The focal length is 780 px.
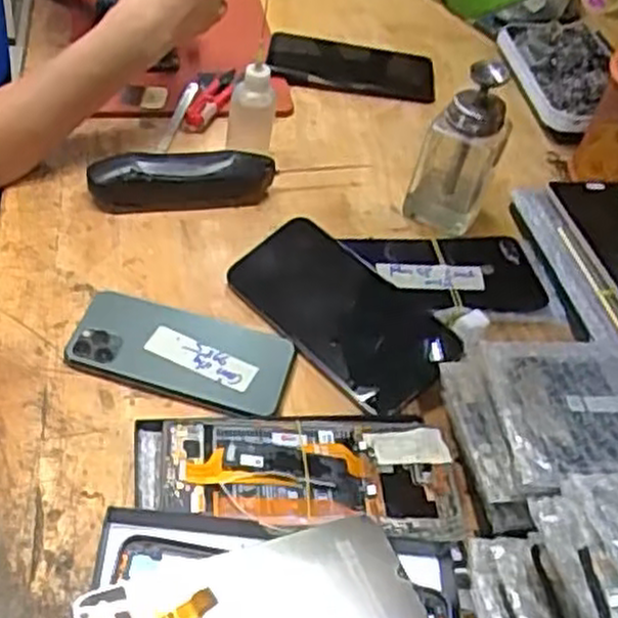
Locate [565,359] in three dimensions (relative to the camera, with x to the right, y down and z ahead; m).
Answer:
(0.136, 0.029, 0.451)

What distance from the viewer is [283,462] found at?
43.2 centimetres

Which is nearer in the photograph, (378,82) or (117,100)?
(117,100)

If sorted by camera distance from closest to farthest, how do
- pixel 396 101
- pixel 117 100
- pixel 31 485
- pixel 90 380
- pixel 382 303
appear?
pixel 31 485
pixel 90 380
pixel 382 303
pixel 117 100
pixel 396 101

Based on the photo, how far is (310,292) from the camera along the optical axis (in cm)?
54.9

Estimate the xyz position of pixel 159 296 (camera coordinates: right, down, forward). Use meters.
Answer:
(-0.106, -0.009, 0.542)

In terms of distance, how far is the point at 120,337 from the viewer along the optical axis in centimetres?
49.4

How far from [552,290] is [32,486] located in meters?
0.380

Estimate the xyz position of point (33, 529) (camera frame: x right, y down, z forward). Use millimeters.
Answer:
(-149, 120, 401)

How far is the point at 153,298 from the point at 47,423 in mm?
125

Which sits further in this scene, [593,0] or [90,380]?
[593,0]

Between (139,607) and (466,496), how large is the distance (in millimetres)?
209

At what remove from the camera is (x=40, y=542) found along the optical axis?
1.302ft

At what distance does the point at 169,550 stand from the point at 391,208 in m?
0.343

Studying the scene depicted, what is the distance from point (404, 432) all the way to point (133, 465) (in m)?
0.158

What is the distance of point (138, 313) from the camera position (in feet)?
1.697

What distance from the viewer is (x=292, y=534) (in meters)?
0.391

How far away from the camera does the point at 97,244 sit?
56.2 cm

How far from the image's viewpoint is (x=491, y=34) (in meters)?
0.837

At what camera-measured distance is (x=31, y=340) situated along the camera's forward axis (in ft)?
1.609

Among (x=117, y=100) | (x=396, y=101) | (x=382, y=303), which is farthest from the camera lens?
(x=396, y=101)

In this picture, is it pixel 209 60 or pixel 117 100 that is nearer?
pixel 117 100

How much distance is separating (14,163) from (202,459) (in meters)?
0.290
